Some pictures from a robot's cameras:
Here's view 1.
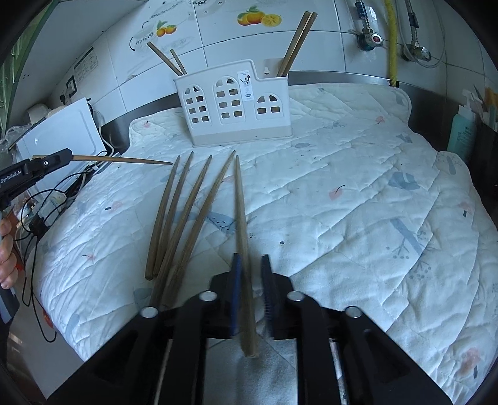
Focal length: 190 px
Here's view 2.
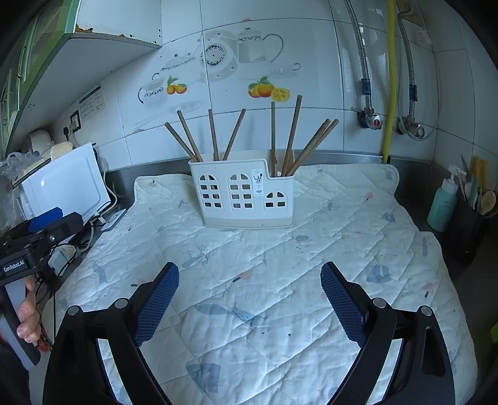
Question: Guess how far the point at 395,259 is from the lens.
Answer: 25.1 centimeters.

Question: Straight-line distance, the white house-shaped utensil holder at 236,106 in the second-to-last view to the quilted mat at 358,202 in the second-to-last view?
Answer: 23.5 centimeters.

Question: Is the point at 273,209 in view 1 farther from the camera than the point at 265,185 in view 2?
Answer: No.

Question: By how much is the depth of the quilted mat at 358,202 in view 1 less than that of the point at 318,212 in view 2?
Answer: 24.6 centimeters.

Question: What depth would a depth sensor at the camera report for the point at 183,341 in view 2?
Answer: 19.2 centimeters.

